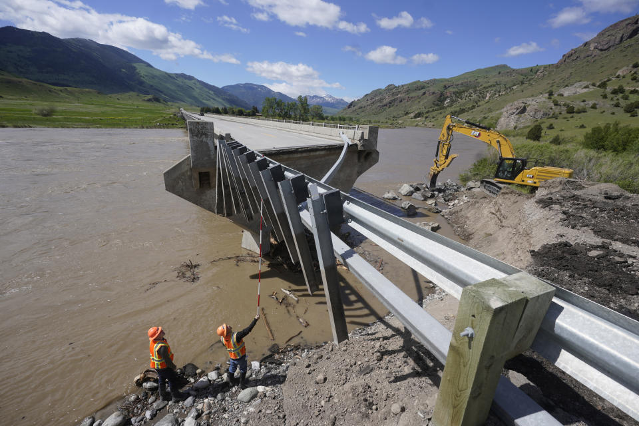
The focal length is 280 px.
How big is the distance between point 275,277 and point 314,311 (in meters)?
1.98

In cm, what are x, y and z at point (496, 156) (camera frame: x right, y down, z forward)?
(1332, -429, 2091)

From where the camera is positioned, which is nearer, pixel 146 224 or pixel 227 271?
pixel 227 271

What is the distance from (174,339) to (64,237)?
833 centimetres

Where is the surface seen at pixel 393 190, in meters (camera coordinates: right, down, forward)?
(5.23, -1.63, 19.73)

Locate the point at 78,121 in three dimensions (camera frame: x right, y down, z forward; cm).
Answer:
(-4707, -1785, 5409)

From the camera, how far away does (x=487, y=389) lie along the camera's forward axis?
50.7 inches

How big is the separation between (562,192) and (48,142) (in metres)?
46.9

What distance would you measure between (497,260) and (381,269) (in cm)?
757

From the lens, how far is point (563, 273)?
263 inches

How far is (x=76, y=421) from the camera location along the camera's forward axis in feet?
14.5

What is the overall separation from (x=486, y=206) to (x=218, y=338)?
12.9 m

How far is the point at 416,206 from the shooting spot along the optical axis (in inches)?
628

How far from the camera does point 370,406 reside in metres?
3.21

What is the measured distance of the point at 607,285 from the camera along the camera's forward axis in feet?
19.7

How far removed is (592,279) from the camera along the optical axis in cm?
627

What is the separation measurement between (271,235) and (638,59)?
4286 inches

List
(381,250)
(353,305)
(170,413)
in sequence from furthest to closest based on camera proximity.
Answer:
(381,250)
(353,305)
(170,413)

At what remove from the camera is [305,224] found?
3.64 metres

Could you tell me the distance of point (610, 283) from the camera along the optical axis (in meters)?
6.02

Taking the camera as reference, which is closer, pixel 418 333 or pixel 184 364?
pixel 418 333

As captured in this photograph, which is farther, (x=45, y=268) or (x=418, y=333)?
(x=45, y=268)

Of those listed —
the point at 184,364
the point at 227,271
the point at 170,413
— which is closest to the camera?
the point at 170,413
